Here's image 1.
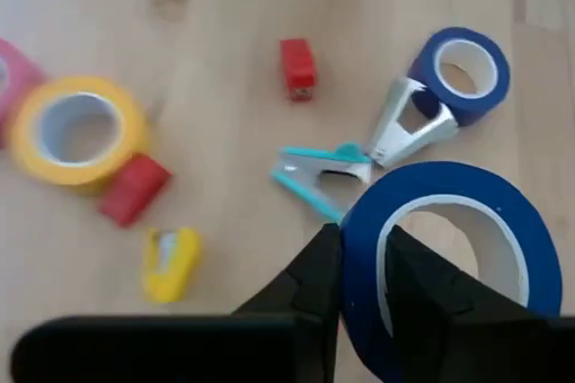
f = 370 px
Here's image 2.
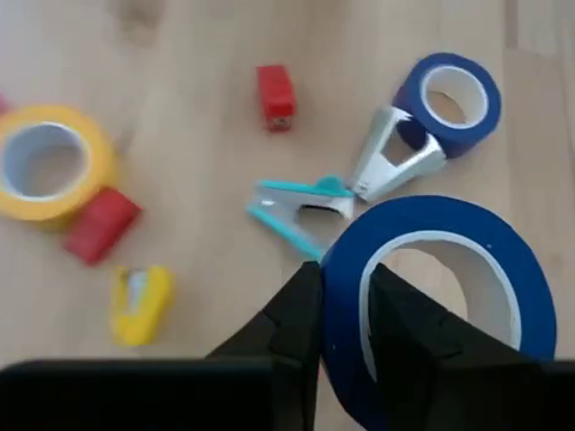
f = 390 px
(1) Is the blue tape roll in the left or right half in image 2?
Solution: right
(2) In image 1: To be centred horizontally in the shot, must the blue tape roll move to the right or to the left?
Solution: left
